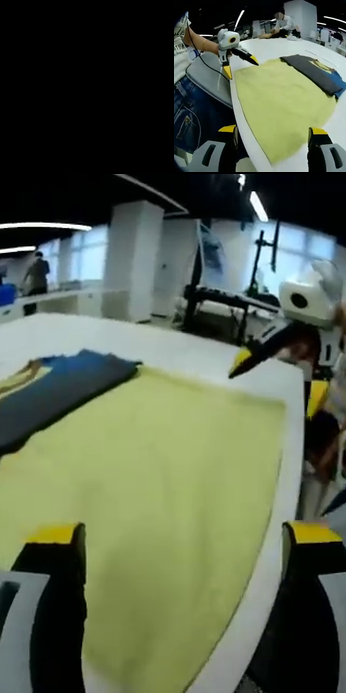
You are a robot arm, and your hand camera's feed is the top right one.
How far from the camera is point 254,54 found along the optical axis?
19.72 inches

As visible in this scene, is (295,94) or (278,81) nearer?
(295,94)

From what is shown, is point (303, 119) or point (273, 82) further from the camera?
point (273, 82)

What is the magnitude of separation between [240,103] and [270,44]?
0.70 meters

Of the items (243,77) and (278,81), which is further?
(243,77)

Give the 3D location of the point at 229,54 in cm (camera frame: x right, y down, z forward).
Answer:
(-13.5, -13.4, 28.8)

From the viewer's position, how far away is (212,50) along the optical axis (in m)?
0.26

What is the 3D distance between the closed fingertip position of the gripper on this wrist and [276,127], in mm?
28

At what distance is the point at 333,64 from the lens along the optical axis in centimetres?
30.2

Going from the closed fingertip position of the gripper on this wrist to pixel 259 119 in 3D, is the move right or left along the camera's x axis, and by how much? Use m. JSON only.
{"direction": "left", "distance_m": 0.032}

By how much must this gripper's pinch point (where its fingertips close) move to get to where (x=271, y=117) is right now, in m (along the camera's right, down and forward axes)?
(-0.006, 0.004, 0.039)

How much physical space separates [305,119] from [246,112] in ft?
0.47

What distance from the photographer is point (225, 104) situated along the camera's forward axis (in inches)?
8.48

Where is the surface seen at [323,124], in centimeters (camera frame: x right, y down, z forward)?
(14.2, 8.7, 11.0)

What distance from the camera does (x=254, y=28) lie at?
4.14 m

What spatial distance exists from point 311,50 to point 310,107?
1.923 feet

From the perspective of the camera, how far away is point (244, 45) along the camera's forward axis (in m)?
0.90

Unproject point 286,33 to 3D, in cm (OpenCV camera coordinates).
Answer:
(43.2, -97.4, 107.5)

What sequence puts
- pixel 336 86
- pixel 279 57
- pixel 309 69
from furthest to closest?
pixel 279 57 > pixel 309 69 > pixel 336 86

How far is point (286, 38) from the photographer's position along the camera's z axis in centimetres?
108.6

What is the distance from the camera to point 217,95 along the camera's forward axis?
0.646ft

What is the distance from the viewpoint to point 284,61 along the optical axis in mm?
351

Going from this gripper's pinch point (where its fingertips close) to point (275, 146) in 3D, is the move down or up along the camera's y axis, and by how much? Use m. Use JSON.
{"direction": "down", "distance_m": 0.047}

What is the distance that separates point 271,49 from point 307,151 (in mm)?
641

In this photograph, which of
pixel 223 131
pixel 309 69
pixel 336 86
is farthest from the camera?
pixel 309 69

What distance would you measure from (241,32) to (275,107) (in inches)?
222.16

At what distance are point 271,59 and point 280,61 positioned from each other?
0.165ft
